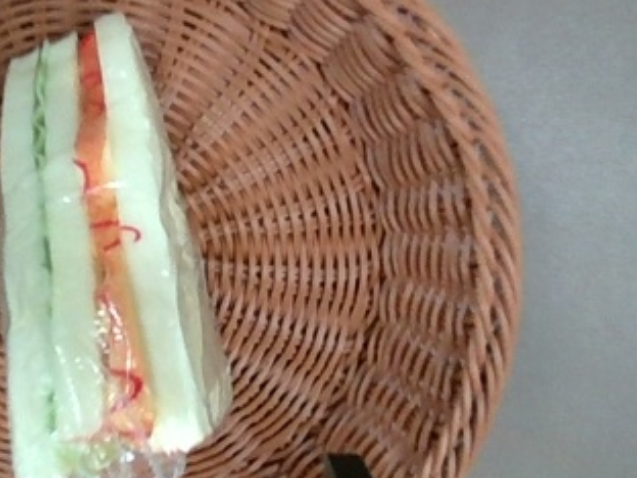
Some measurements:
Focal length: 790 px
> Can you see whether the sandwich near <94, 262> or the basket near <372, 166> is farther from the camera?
basket
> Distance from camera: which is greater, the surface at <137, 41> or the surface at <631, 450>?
surface at <631, 450>
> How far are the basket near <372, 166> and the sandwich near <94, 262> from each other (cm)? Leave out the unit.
12.7
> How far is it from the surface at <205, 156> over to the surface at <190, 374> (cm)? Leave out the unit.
10.8
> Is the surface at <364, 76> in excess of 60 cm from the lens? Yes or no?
No.
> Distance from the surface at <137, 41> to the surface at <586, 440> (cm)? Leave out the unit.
25.0
